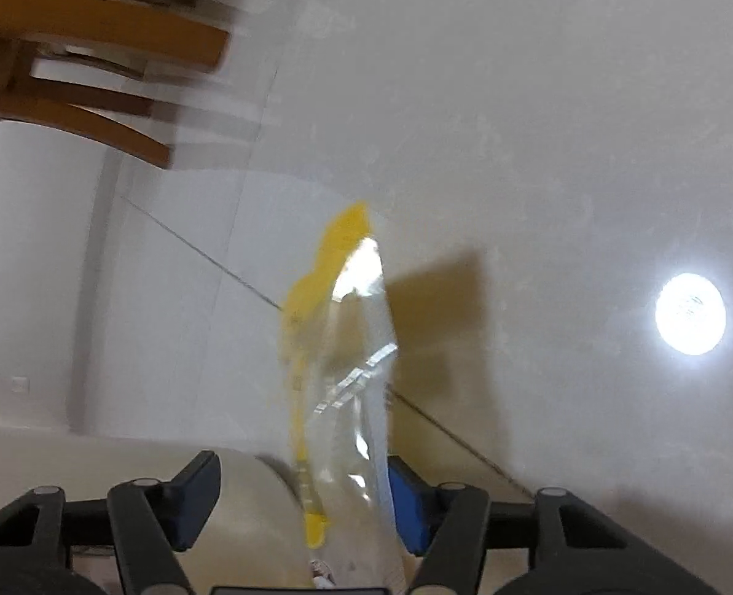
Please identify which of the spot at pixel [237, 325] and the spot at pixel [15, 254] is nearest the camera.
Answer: It looks like the spot at pixel [237, 325] is nearer.
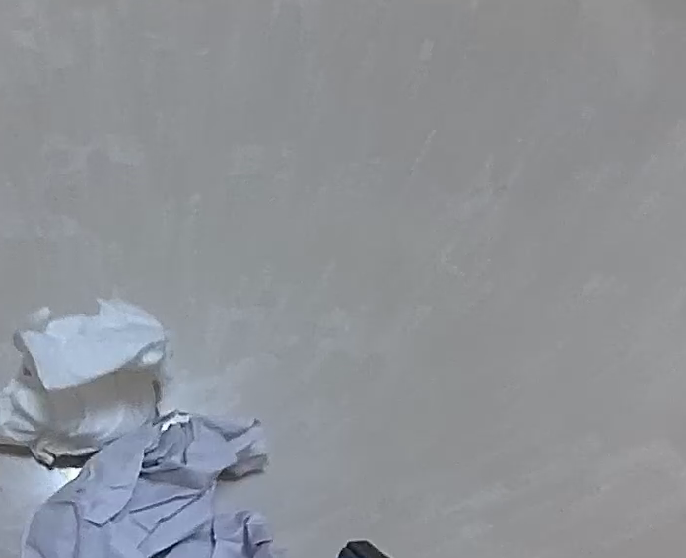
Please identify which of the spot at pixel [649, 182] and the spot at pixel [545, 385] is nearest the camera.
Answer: It looks like the spot at pixel [545, 385] is nearer.
